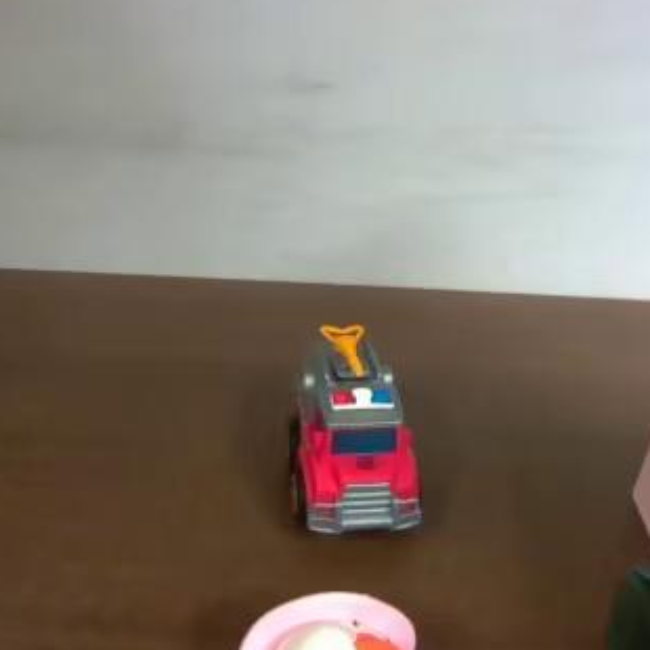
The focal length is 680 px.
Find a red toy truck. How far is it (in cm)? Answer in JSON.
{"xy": [353, 458], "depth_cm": 33.5}
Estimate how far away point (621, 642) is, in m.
0.09
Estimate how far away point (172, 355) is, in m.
0.51
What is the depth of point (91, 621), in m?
0.30
